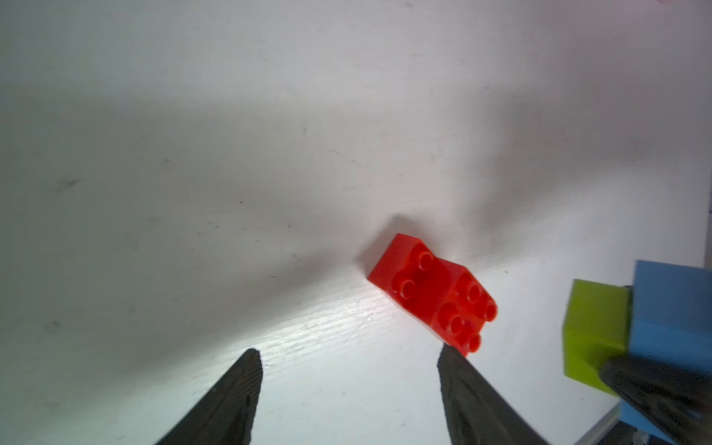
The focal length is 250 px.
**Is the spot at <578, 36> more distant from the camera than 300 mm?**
Nope.

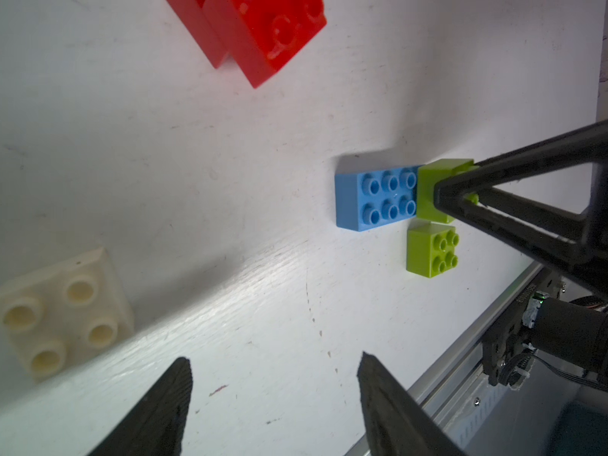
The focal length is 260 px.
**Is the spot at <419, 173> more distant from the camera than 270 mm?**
Nope.

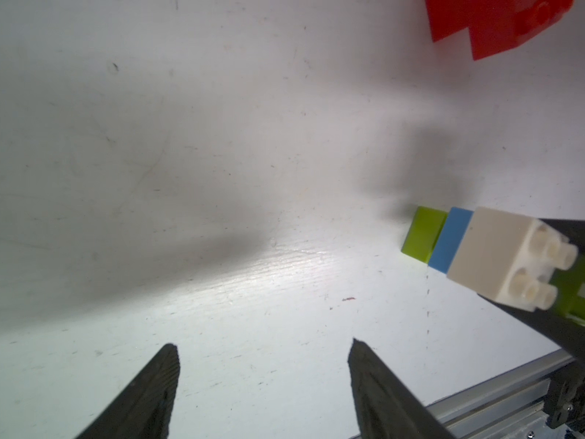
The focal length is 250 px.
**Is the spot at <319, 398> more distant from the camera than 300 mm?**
Nope.

